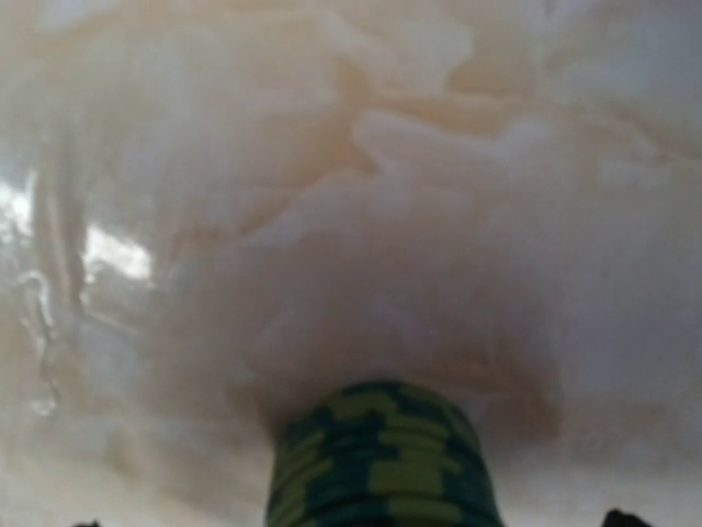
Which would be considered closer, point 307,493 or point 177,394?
point 307,493

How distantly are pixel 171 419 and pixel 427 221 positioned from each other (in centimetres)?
6.2

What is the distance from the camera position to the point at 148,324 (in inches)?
3.89

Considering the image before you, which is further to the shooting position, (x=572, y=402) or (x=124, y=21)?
(x=572, y=402)

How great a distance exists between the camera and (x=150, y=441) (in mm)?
107

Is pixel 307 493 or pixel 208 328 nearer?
pixel 307 493

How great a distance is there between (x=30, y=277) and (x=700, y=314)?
0.13 metres

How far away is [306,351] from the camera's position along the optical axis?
100mm

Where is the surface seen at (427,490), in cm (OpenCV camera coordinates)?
(1.1, 3.1, 7.3)

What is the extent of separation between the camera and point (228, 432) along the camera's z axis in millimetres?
106

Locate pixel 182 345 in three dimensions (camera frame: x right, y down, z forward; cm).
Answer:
(-3.0, 1.5, 10.0)

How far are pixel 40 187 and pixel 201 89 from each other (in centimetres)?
3.4

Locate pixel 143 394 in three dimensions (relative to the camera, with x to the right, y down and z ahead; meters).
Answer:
(-0.039, 0.025, 0.104)

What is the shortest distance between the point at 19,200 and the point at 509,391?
0.10 m

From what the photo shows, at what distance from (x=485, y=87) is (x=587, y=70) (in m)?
0.02

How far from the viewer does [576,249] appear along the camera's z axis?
9.4 centimetres

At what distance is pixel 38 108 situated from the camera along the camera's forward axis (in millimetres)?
86

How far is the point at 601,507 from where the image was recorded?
0.11m

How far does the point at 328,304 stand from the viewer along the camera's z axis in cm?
9.8

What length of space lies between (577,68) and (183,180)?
67 mm

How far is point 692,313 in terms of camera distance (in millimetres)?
98
